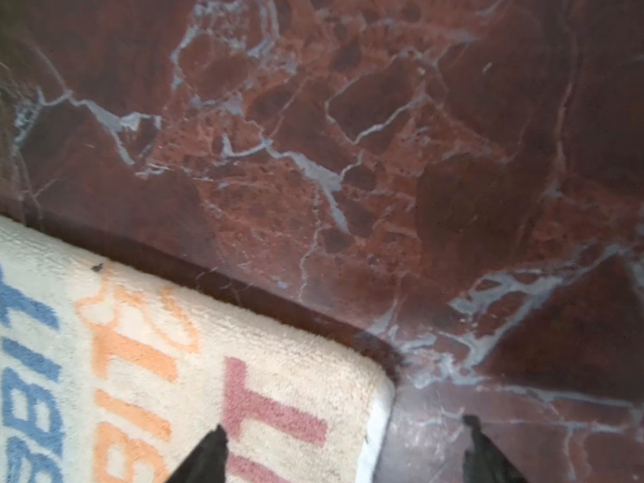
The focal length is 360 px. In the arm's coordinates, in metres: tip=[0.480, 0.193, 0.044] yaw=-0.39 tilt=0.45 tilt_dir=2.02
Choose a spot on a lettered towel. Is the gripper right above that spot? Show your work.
Lettered towel: pixel (79, 367)
Spot straight below the gripper: (359, 401)
Gap right in the image ≈ -0.128 m
Gap up in the image ≈ -0.013 m (measured parallel to the ground, though from here the point appears above the landing spot)
Image right, in the arm's axes = (cos(yaw), sin(yaw)) = (cos(-0.39), sin(-0.39)) = (0.925, -0.380)
Image up, in the arm's axes = (-sin(yaw), cos(yaw)) = (0.380, 0.925)
Move = gap right × image right + gap up × image up = -0.128 × (0.925, -0.380) + (-0.013) × (0.380, 0.925) = (-0.123, 0.037) m
Target = tip + move = (0.480, 0.193) + (-0.123, 0.037) = (0.357, 0.230) m
Distance to move = √((-0.123)² + 0.037²) = 0.128 m
Lined up (within 0.02 m)? 0.128 ≥ 0.02, so no
